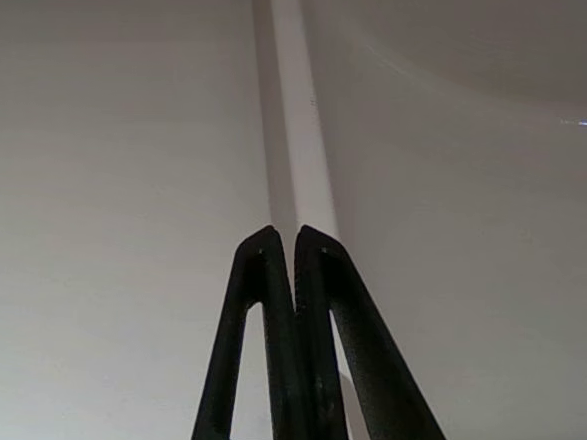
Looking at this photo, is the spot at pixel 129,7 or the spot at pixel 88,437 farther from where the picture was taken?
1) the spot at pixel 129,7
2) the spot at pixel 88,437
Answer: 1) the spot at pixel 129,7
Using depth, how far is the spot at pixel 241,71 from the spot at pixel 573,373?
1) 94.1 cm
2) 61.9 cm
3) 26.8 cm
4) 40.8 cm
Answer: 3) 26.8 cm
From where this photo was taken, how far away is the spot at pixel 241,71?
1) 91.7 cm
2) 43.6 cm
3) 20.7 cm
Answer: 2) 43.6 cm
